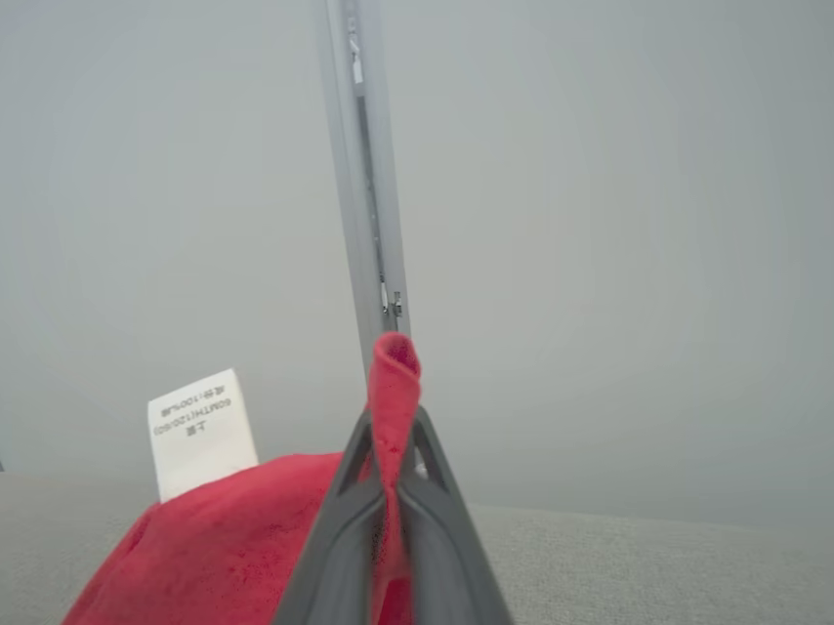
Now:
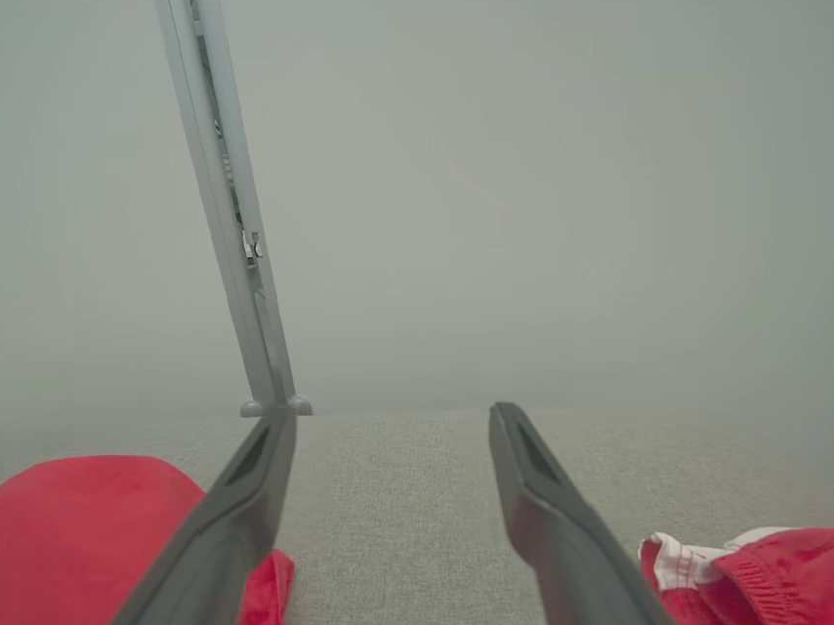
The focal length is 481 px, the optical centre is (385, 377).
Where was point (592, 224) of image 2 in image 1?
[807, 288]
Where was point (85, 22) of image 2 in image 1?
[251, 83]
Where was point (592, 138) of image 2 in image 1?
[813, 186]
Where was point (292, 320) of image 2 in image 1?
[426, 380]
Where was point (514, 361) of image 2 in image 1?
[689, 447]
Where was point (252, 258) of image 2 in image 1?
[390, 311]
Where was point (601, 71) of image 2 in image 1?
[828, 108]
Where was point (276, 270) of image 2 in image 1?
[415, 327]
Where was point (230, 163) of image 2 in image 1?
[378, 217]
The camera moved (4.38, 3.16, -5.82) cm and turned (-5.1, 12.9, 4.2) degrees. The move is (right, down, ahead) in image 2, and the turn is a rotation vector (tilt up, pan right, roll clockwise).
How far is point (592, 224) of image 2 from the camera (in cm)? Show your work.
Match in image 1: (807, 288)
Lens distortion: too large to triangulate
Depth ≈ 61.2 cm
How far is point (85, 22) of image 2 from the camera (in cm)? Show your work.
Match in image 1: (251, 83)
Lens distortion: too large to triangulate
Depth ≈ 57.2 cm
